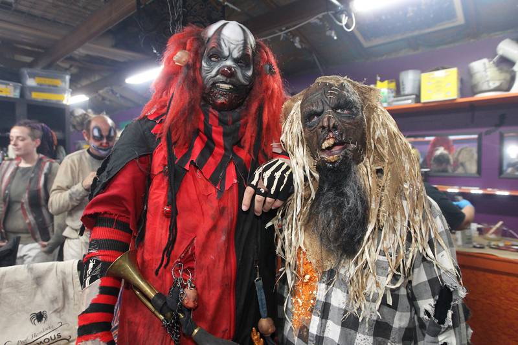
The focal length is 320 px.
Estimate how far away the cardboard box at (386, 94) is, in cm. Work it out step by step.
Opposite edges: (385, 80), (385, 106)
Actual size ≈ 28.1 cm
Apparent size = 106 - 80 = 26 px
Distance = focal length · actual size / apparent size = 320 · 28.1 / 26 = 345.8 cm
